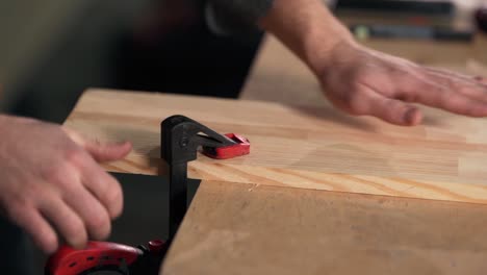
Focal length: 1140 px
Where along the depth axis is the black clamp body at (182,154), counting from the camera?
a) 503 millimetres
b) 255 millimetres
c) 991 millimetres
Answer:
c
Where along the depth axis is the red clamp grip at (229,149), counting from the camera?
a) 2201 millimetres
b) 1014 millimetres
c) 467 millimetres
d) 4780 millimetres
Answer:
b
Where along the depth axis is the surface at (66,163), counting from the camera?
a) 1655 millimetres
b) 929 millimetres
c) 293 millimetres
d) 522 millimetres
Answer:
b
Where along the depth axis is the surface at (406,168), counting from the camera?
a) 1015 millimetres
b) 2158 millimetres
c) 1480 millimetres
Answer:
a
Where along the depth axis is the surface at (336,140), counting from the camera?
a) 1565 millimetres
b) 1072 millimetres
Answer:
b
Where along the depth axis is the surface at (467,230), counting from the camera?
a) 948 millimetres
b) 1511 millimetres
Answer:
a
